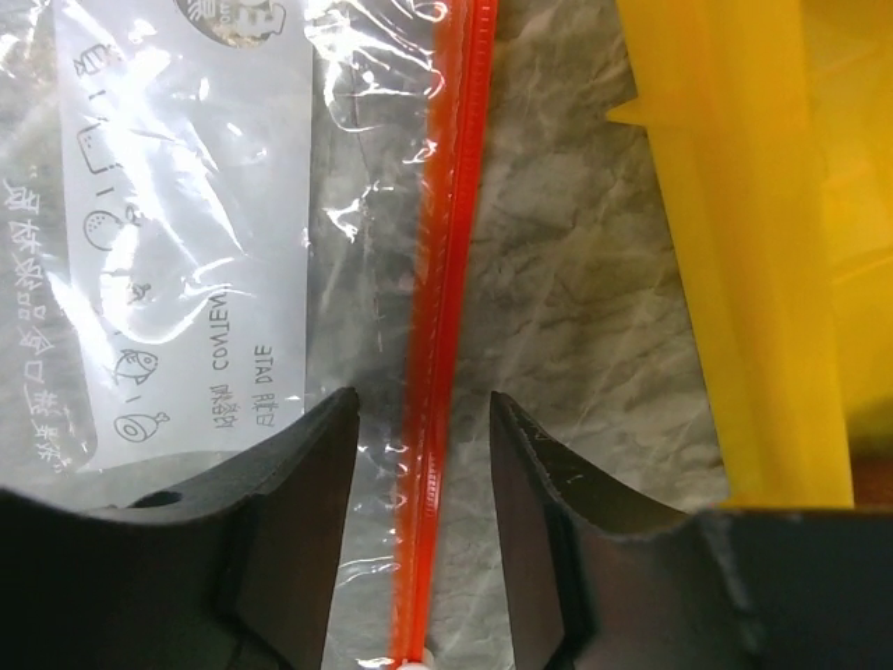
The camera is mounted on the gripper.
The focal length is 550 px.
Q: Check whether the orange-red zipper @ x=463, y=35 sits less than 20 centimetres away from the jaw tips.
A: yes
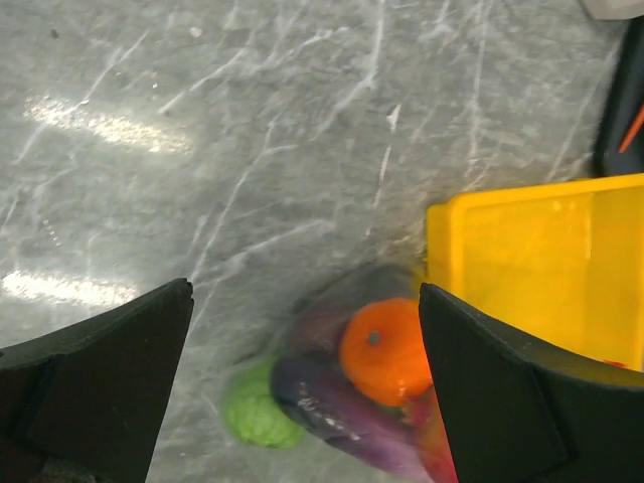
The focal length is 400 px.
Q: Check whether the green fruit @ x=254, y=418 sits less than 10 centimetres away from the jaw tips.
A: no
